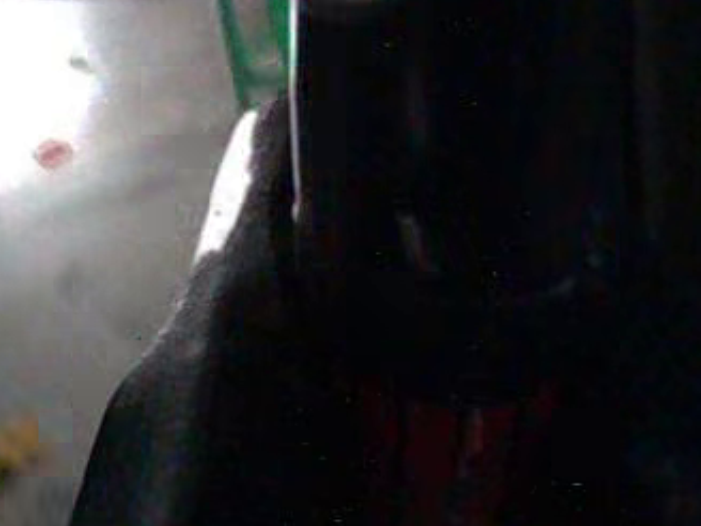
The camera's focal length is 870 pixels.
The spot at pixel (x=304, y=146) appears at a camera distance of 6.2 cm.
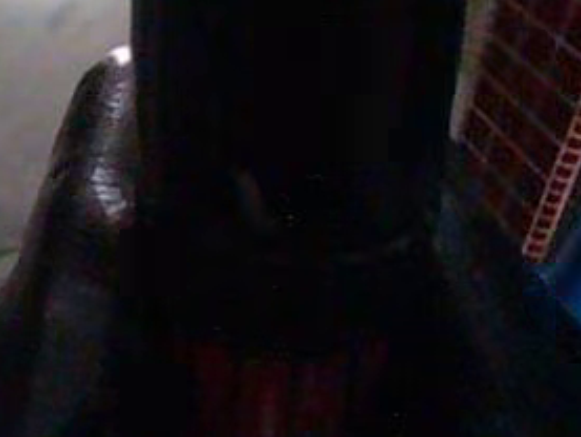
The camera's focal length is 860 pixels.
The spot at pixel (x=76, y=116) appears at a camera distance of 8.0 cm.
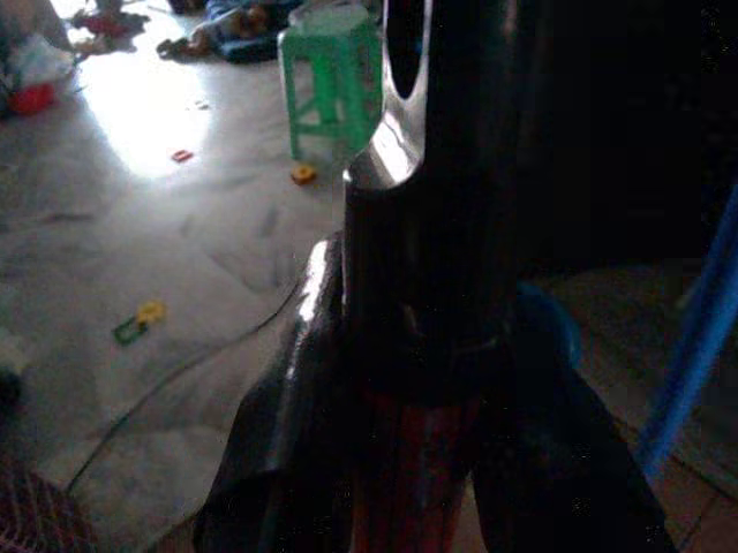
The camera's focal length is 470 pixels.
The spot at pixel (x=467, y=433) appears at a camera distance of 7.0 cm.
